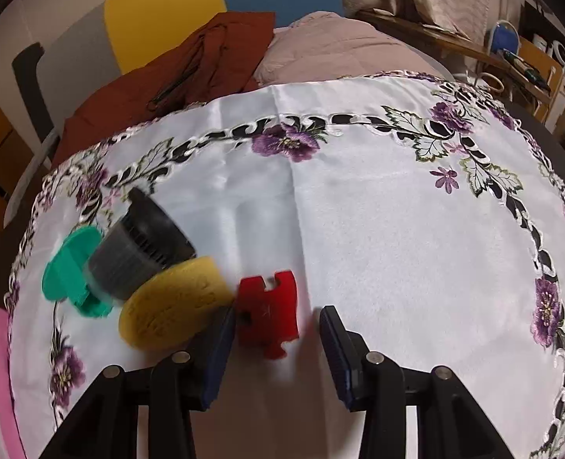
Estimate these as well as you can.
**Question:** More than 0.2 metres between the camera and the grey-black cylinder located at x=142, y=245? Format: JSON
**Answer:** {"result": false}

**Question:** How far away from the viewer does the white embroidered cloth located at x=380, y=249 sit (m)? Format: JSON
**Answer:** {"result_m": 0.144}

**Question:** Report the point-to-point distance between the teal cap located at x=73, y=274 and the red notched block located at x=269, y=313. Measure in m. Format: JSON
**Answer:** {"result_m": 0.138}

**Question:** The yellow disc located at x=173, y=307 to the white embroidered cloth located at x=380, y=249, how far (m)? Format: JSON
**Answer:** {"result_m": 0.127}

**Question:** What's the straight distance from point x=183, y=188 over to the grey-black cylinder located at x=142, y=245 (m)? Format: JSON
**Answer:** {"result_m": 0.086}

